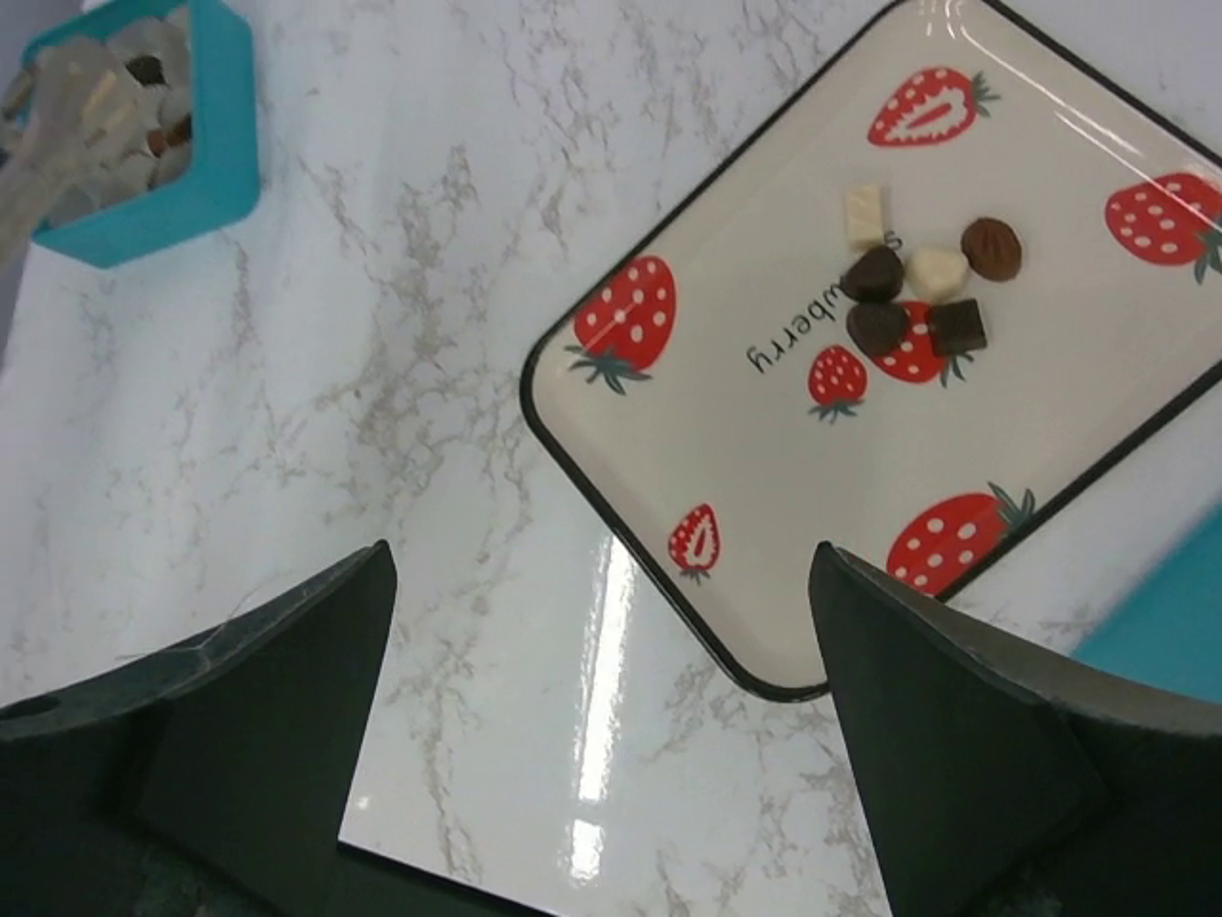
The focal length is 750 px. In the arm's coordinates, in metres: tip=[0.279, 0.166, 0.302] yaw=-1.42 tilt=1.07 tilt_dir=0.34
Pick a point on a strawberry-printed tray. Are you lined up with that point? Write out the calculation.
Strawberry-printed tray: pixel (707, 396)
Where the gripper would land if lowered vertically: (772, 578)
Gap right in the picture ≈ -0.033 m
Gap up in the picture ≈ 0.106 m
Picture right, in the arm's axes = (cos(yaw), sin(yaw)) = (cos(-1.42), sin(-1.42)) = (0.150, -0.989)
Picture up, in the arm's axes = (-sin(yaw), cos(yaw)) = (0.989, 0.150)
Move = gap right × picture right + gap up × picture up = -0.033 × (0.150, -0.989) + 0.106 × (0.989, 0.150) = (0.100, 0.049) m
Target = tip + move = (0.279, 0.166) + (0.100, 0.049) = (0.379, 0.215) m
Length of the move = √(0.100² + 0.049²) = 0.111 m
Lined up (within 0.02 m)? 0.111 ≥ 0.02, so no
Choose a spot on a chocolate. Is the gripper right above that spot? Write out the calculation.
Chocolate: pixel (990, 243)
Where the gripper would land if lowered vertically: (772, 578)
Gap right in the picture ≈ 0.122 m
Gap up in the picture ≈ 0.172 m
Picture right, in the arm's axes = (cos(yaw), sin(yaw)) = (cos(-1.42), sin(-1.42)) = (0.150, -0.989)
Picture up, in the arm's axes = (-sin(yaw), cos(yaw)) = (0.989, 0.150)
Move = gap right × picture right + gap up × picture up = 0.122 × (0.150, -0.989) + 0.172 × (0.989, 0.150) = (0.188, -0.095) m
Target = tip + move = (0.279, 0.166) + (0.188, -0.095) = (0.467, 0.071) m
Length of the move = √(0.188² + (-0.095)²) = 0.211 m
Lined up (within 0.02 m)? 0.211 ≥ 0.02, so no
